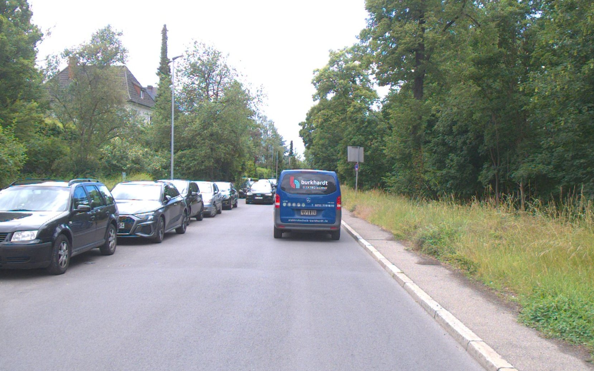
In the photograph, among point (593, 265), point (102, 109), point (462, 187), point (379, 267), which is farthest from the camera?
point (462, 187)

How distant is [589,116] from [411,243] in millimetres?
11204

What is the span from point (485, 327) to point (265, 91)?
49.4m

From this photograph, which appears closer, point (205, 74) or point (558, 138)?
point (558, 138)

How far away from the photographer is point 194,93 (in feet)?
170

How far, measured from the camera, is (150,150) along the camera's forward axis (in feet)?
173

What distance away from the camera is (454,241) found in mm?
11638

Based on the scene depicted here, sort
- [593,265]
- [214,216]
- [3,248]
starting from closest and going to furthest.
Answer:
[593,265]
[3,248]
[214,216]

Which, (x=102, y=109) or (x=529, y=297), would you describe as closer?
(x=529, y=297)

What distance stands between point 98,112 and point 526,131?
76.4 ft

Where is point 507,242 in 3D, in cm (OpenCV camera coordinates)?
(400, 102, 1089)

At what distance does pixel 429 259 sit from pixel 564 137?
1036 centimetres

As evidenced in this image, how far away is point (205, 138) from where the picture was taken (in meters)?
49.1

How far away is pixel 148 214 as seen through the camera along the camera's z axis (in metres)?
13.9

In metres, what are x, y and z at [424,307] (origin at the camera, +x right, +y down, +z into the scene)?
(1.62, 1.48, 7.34)

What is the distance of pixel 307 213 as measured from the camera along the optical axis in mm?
15025

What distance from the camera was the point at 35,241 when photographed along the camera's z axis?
28.9 feet

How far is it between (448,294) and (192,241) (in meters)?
8.69

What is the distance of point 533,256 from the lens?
8365 mm

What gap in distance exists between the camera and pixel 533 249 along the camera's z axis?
27.2 ft

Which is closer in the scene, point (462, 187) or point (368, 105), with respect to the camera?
point (462, 187)

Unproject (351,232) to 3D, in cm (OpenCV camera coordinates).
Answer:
(169, 141, 1812)

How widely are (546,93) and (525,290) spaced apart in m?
13.8
